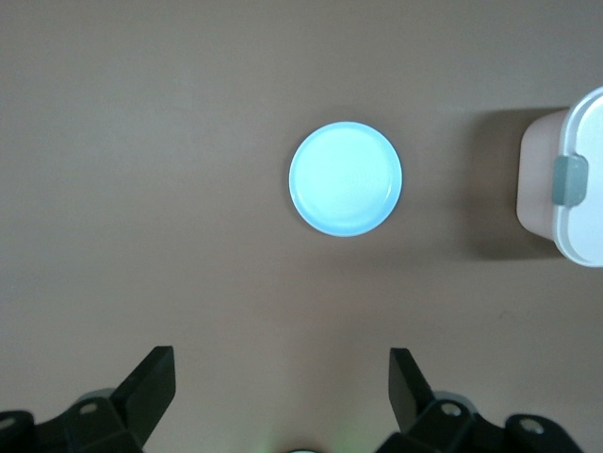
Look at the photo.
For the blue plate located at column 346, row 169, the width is 18.5 centimeters.
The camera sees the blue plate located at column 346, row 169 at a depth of 61.1 centimeters.
